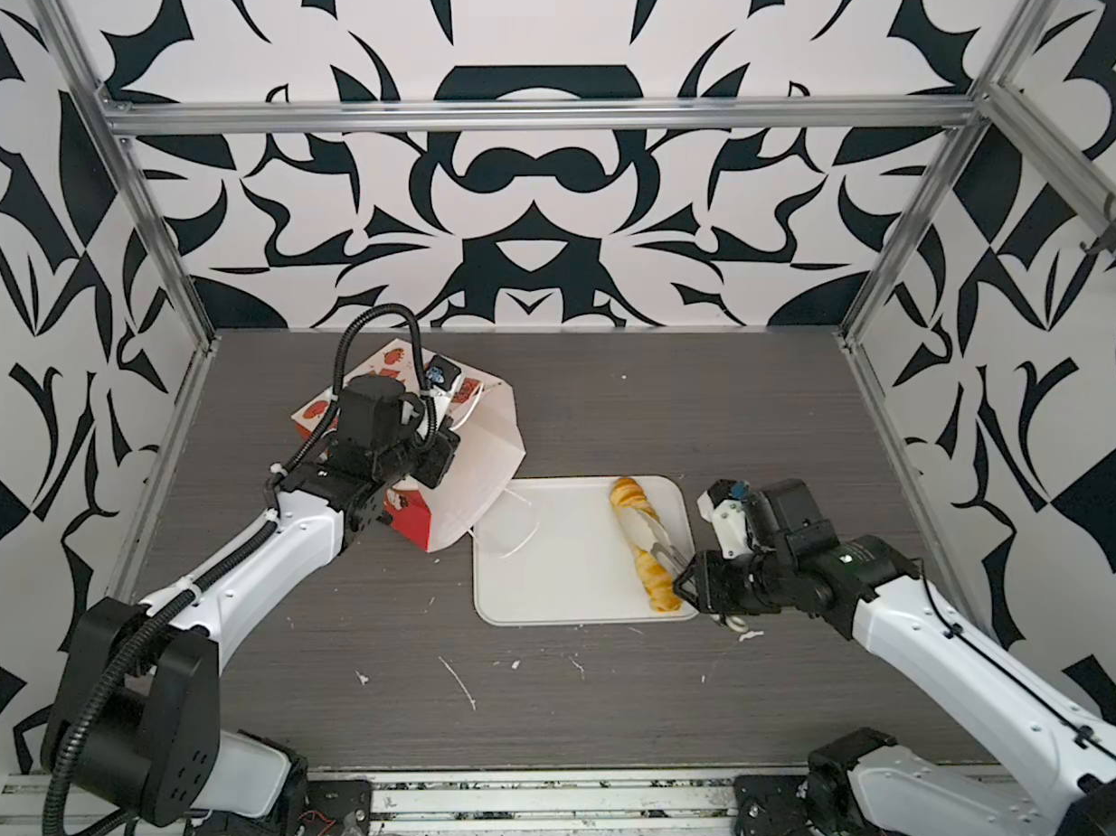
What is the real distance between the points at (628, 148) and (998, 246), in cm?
51.8
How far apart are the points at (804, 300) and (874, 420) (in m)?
0.237
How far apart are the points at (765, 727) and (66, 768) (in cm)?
72.9
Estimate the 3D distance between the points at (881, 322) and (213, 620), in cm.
116.7
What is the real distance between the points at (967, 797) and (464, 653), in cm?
53.2
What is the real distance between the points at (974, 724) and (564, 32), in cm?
85.0
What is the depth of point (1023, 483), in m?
0.879
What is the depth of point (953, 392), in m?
1.003
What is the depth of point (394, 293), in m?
1.215
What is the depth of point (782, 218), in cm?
110.3
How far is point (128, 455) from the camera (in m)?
1.041
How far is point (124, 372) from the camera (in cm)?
103.4
